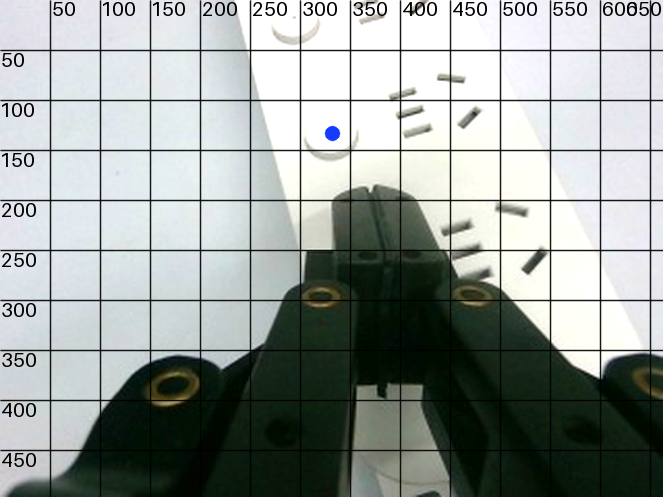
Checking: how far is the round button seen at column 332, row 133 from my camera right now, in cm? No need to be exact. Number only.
12
